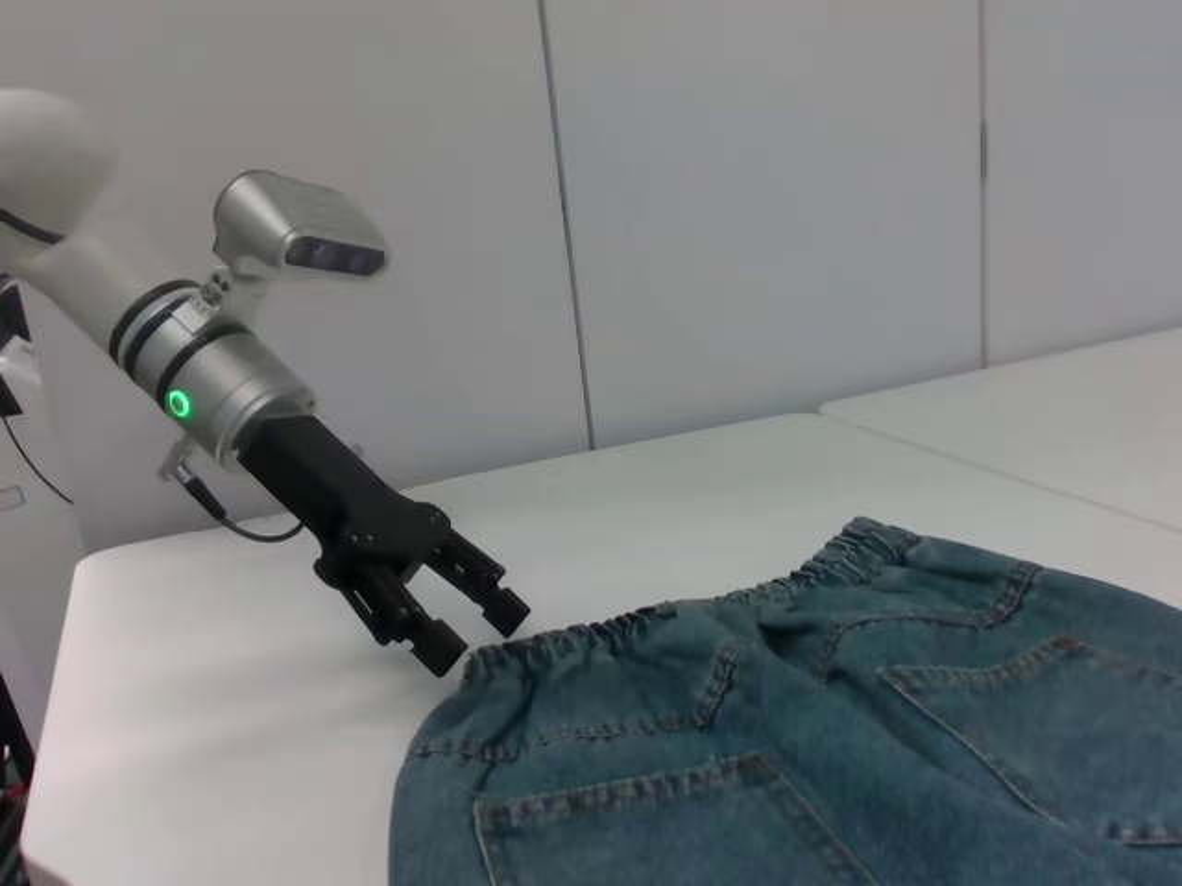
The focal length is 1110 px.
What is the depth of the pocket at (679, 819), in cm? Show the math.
Real size ≈ 12.9 cm
Edge pixels: (477, 819), (822, 819)
Size in the image = 822 - 477 = 345 px
Depth = focal length · real size / size in the image = 1110 · 12.9 / 345 = 41.5 cm
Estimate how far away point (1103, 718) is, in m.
0.448
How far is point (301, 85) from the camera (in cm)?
78.9
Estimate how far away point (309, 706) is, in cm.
53.8
